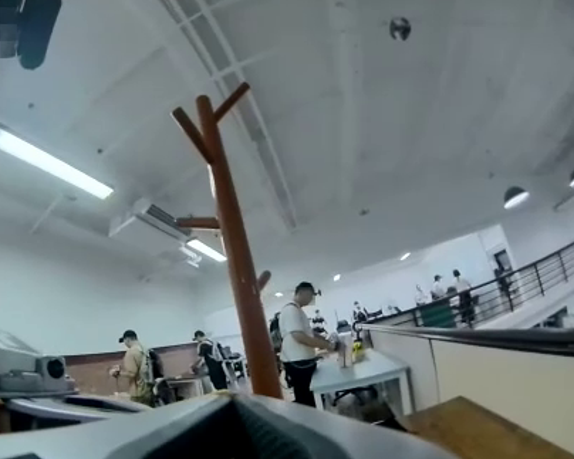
Looking through the camera, pixel [58, 321] is about 1.6 metres away.
The straight-line distance between pixel [347, 240] and pixel [318, 90] is 3.0 metres.
Pixel [347, 240] lies at roughly 4.6 metres from the camera.
Straight-line distance, pixel [405, 287] to pixel [395, 375]: 4.2 metres.
In camera coordinates, pixel [395, 375] has a depth of 1.4 metres.
The distance from the camera to pixel [318, 90] is 2.5 metres.
From the lens, pixel [67, 188] is about 1.8 metres away.
